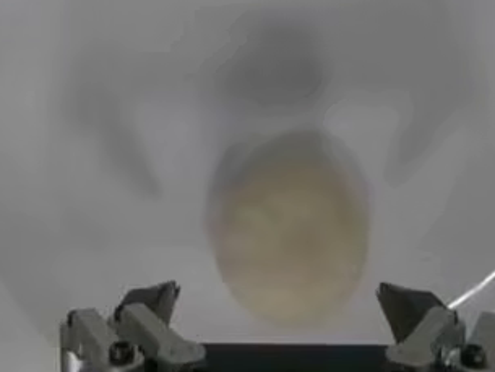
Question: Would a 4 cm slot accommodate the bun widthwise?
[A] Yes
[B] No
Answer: [B]

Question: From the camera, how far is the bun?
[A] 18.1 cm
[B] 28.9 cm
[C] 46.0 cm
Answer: [B]

